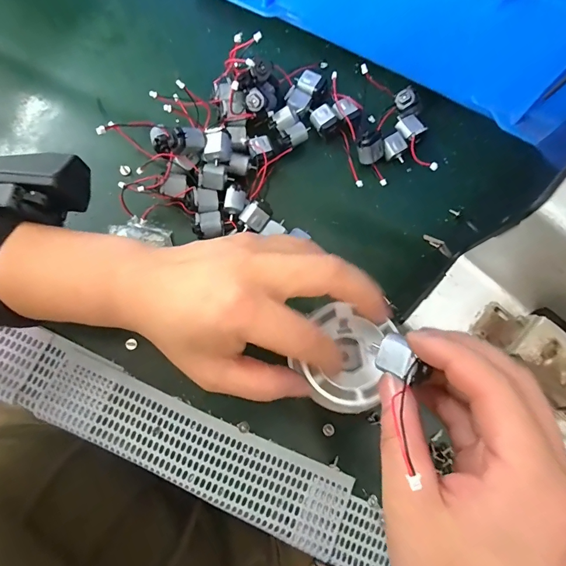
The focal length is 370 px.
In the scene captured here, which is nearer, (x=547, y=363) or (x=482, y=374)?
(x=482, y=374)

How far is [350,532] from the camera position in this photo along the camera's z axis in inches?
9.98

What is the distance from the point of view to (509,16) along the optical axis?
22.4cm

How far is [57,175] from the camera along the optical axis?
0.695 feet

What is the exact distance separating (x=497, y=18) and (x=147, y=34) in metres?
0.283

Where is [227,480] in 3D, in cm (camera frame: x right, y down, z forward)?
(-3.9, 13.8, 25.9)

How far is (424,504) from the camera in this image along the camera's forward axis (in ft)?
0.433

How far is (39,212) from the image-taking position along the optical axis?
0.218 meters

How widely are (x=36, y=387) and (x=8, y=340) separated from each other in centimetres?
4.1

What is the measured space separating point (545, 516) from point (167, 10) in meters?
0.431

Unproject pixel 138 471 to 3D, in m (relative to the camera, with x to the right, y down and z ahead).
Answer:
(-0.129, 0.169, 0.332)

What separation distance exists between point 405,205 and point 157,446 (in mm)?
265

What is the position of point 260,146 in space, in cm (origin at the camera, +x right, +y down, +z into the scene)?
(-1.8, -10.9, 29.5)

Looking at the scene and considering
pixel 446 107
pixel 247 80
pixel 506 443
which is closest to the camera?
pixel 506 443

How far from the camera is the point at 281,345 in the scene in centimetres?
16.6

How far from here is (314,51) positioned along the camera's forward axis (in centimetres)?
33.6

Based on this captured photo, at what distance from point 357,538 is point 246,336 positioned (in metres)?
0.187

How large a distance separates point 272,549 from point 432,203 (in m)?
0.360

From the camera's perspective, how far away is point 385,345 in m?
0.172

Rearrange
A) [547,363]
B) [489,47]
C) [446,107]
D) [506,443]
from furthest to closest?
[446,107] > [489,47] > [547,363] > [506,443]

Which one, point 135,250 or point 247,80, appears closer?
point 135,250

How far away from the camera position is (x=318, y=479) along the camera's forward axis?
0.855ft

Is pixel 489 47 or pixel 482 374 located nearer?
pixel 482 374
